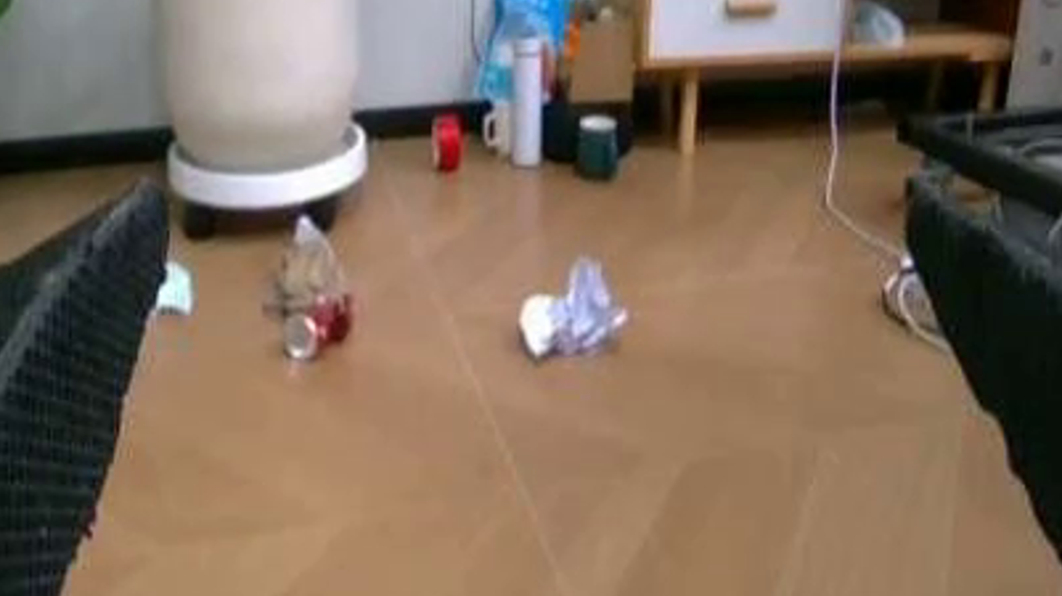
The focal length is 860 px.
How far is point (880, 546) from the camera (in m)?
0.921
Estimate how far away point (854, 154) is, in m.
2.027
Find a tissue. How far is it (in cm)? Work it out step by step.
Location: (573, 316)
Edge pixels: (526, 351), (611, 288)
Apparent size = sqrt((611 - 526)^2 + (351 - 288)^2) = 106 px
Actual size: about 14.9 cm
Distance = focal length * actual size / apparent size = 860 * 14.9 / 106 = 120.9 cm
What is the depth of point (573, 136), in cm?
195.9
